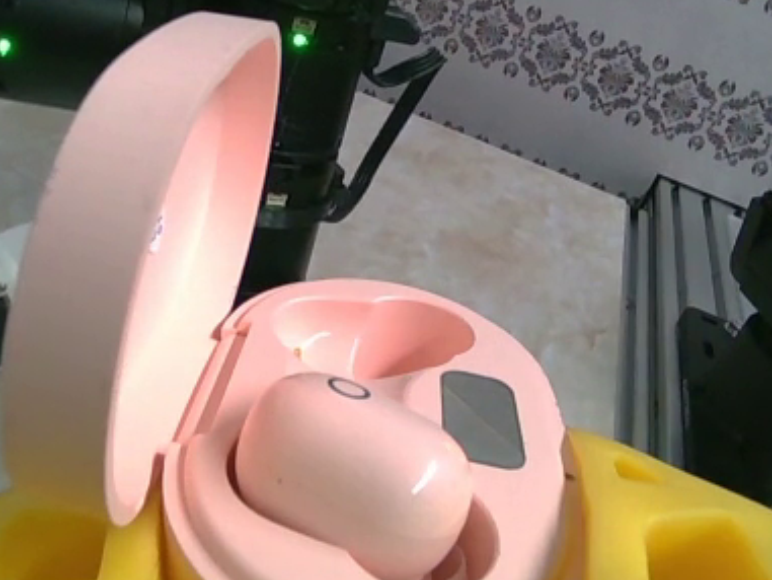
**what length is the seated pink earbud
In inches, please.**
Approx. 0.9 inches.

**Set the gripper width for the seated pink earbud: how wide is it in inches?**
Approx. 0.6 inches.

